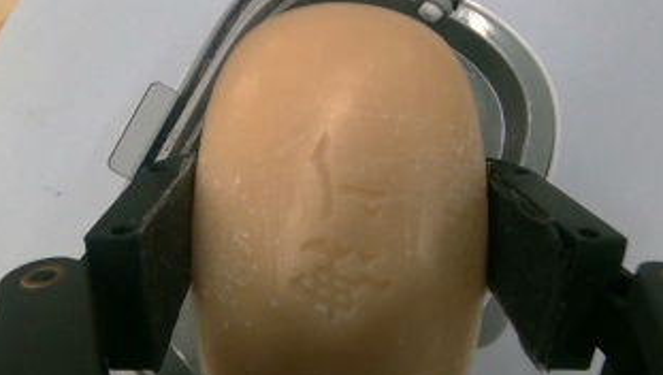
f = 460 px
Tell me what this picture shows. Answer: A tan, rounded bar that looks like soap, with markings pressed into its top, sits between two black gripper jaws above a clear and grey object on a pale surface.
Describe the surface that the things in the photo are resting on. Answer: They are on a plain, pale grey-white surface.
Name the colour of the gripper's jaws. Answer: Black
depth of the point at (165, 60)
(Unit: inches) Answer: 6.7 in
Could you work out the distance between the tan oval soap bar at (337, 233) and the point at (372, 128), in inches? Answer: 0.8 in
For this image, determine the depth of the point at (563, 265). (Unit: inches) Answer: 3.0 in
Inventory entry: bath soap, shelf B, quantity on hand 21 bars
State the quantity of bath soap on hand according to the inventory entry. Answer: The inventory entry lists 21 bars of bath soap on hand.
